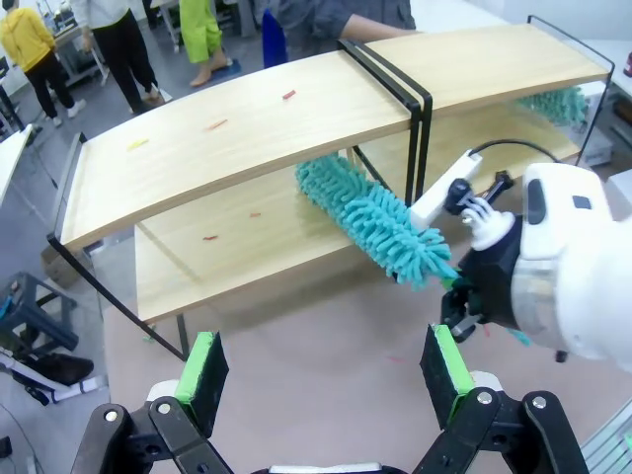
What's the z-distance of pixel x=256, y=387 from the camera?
about 542 millimeters
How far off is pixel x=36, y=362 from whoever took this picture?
about 1365 millimeters
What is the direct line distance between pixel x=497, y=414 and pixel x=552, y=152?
about 629 millimeters
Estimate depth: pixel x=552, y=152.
about 538 millimeters
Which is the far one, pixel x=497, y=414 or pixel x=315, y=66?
pixel x=315, y=66
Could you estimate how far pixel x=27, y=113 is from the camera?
about 3535 millimeters
